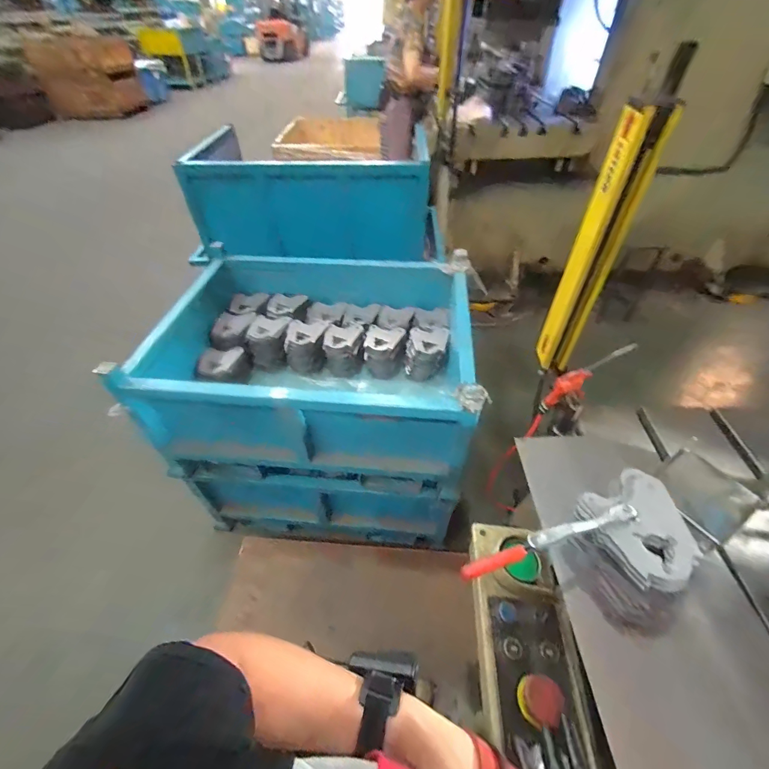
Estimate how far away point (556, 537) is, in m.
0.477
